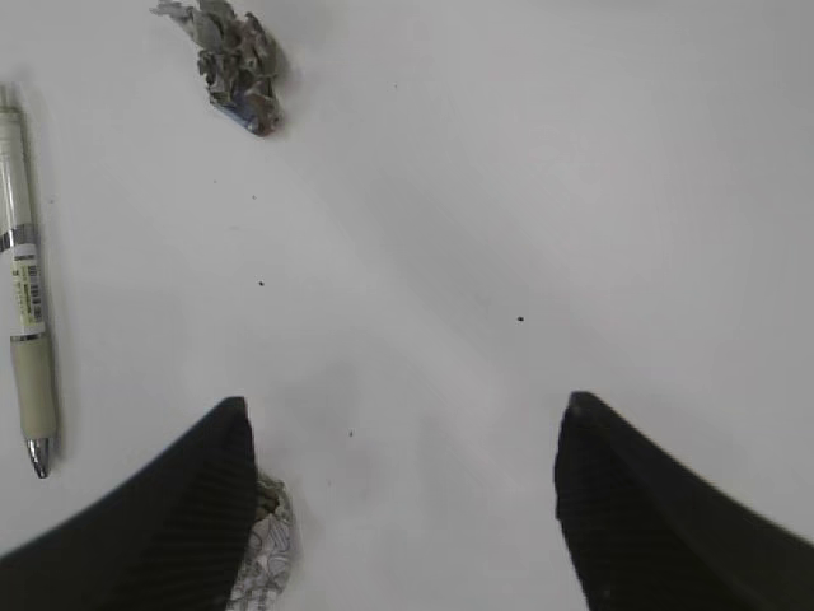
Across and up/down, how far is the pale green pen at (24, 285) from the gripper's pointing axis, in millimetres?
Shift 137 millimetres to the left and 24 millimetres down.

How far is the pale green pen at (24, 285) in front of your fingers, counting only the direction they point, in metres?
0.114 metres more.

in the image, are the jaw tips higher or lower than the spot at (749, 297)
In the image, the jaw tips appear lower than the spot at (749, 297).

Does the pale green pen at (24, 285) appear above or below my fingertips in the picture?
In the picture, the pale green pen at (24, 285) is above the fingertips.

